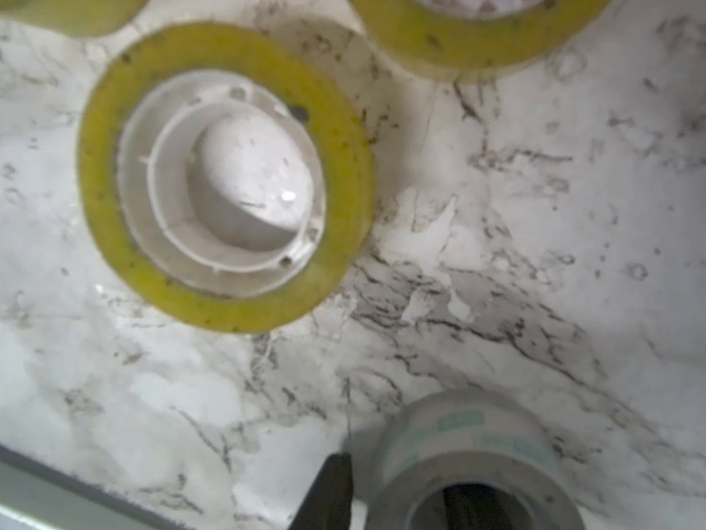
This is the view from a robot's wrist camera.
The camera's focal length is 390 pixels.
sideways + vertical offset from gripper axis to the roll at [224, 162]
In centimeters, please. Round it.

To center the roll at [224, 162] on the tool axis, the gripper moves 4 centimeters left and 7 centimeters up.

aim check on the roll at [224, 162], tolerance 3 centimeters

no

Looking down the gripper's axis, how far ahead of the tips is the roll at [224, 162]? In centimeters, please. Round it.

Projected onto the approach axis, the distance from the fingertips to the roll at [224, 162] comes to 2 centimeters.

